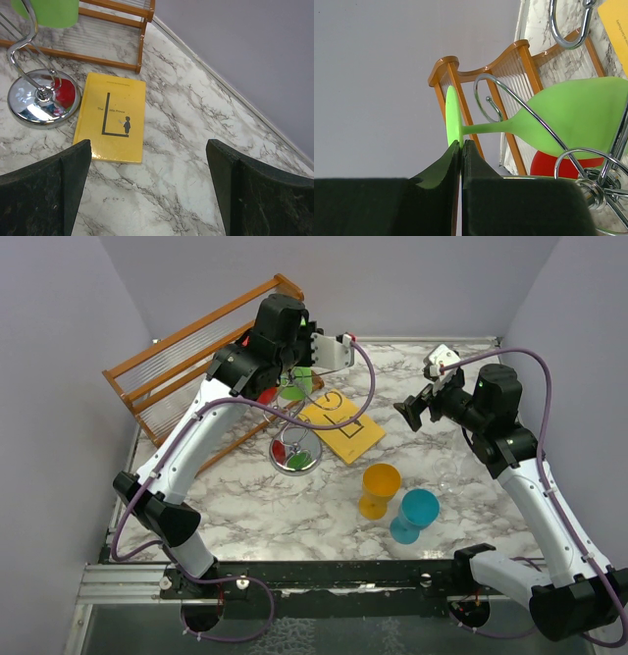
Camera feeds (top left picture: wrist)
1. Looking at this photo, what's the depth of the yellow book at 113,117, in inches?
approx. 17.6 inches
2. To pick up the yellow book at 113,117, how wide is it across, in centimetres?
approx. 14.8 centimetres
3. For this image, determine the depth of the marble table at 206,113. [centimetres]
approx. 54.2 centimetres
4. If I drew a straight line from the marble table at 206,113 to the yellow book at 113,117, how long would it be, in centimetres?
approx. 25.8 centimetres
